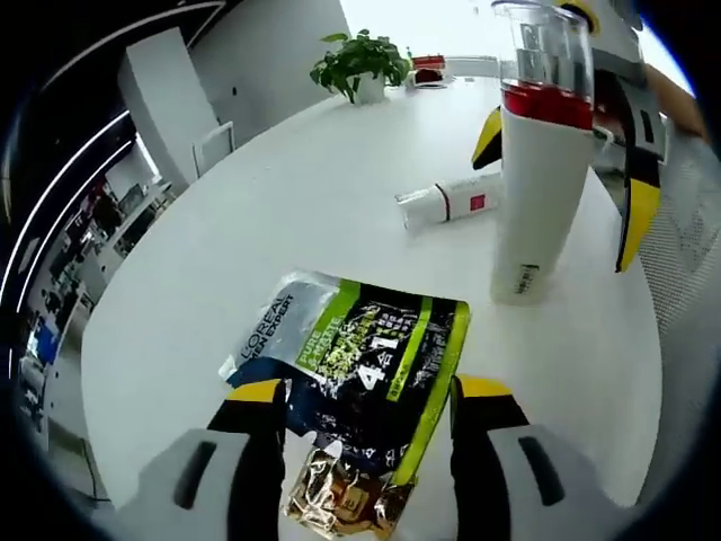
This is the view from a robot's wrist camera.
**Question:** Could you check if the spot at column 500, row 327 is closer to the camera than 20 cm? (Y/N)
**Answer:** Y

**Question:** Could you check if the spot at column 245, row 184 is closer to the camera than 90 cm? (Y/N)
**Answer:** Y

**Question:** Could you check if the spot at column 276, row 344 is closer to the camera than 10 cm? (Y/N)
**Answer:** N

**Question:** Could you check if the spot at column 546, row 361 is closer to the camera than 4.9 cm? (Y/N)
**Answer:** N

**Question:** Could you check if the spot at column 470, row 365 is closer to the camera than 7 cm? (Y/N)
**Answer:** N

**Question:** Could you check if the spot at column 466, row 174 is closer to the camera than 10 cm? (Y/N)
**Answer:** N

**Question:** Checking: how far is the spot at column 419, row 202 from my camera right now? [cm] Roughly is fine.
**Answer:** 19 cm

**Question:** What is the distance between the spot at column 245, row 184 and the spot at column 470, row 365, measured point to point? [cm] Roughly is fine.
**Answer:** 51 cm

